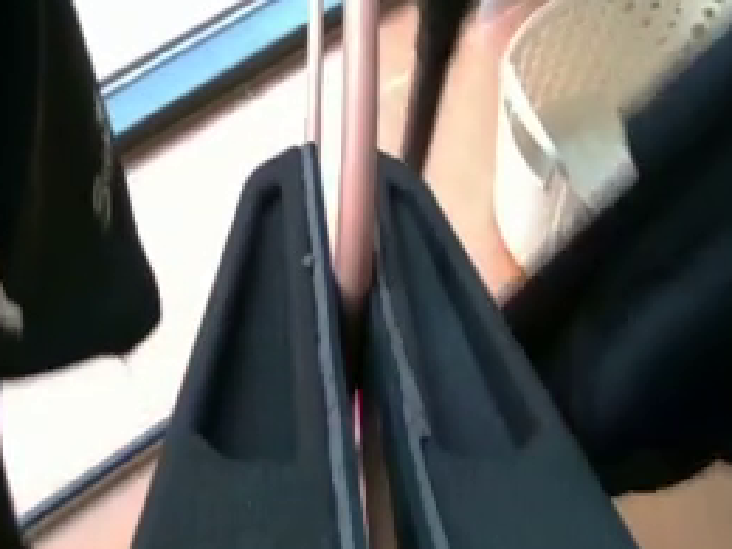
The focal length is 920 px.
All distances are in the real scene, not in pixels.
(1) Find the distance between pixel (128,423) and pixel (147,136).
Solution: About 0.46 metres
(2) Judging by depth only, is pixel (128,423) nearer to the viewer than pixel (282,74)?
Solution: Yep
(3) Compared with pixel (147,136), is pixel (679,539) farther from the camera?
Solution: Nope
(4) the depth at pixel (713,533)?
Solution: About 1.23 metres
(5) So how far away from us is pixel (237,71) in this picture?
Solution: About 1.47 metres
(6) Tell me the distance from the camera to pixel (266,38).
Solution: About 1.48 metres
